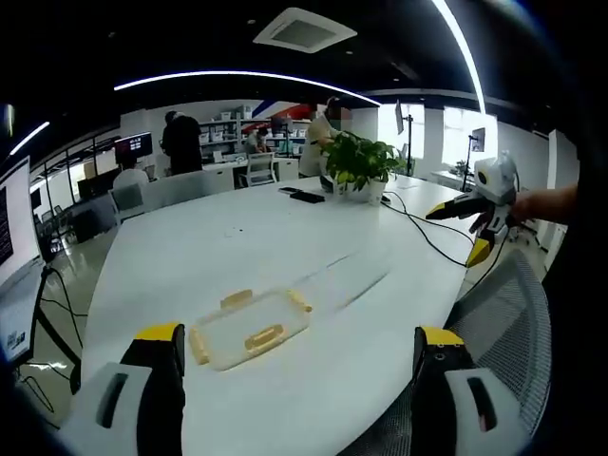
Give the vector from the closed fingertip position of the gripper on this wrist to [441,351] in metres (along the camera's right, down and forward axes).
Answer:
(0.071, 0.006, -0.057)

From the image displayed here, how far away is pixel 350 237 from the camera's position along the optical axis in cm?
56.6

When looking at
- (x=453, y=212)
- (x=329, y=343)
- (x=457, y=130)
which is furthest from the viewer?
(x=457, y=130)

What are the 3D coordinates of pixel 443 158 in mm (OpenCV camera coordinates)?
(3734, -2025, 4023)

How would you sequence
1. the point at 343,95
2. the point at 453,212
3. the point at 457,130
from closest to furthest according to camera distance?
the point at 453,212 < the point at 457,130 < the point at 343,95

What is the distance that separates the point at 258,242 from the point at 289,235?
9.4 cm

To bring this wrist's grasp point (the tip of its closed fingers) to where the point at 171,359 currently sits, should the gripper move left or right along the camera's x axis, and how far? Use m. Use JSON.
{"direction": "left", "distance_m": 0.055}

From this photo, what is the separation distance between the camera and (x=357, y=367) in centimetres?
22.0

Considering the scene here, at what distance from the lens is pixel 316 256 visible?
18.79 inches

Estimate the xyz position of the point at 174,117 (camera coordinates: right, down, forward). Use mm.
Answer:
(-1557, -1448, 1787)

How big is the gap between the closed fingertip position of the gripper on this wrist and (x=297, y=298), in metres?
0.233

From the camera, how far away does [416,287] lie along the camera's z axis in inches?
14.19

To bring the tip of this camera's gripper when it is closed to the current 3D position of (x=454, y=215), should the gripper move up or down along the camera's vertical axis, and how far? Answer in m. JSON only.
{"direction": "up", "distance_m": 0.088}

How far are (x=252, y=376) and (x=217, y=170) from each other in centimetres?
310.3

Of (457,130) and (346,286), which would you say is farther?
(457,130)

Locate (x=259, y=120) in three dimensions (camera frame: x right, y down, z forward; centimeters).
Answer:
(-128.6, -358.2, 544.3)

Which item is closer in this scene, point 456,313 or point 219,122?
point 456,313

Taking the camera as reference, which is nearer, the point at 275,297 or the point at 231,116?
the point at 275,297

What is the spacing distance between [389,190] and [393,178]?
586 millimetres

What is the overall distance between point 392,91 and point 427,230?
6110 mm

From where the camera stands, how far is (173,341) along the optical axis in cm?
7.7

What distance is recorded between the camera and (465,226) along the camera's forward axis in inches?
25.65

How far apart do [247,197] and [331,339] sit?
0.864 m

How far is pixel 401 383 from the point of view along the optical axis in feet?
0.607

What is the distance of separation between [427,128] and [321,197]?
5.397 m

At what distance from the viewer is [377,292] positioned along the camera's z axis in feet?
1.171

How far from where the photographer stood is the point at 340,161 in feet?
2.780
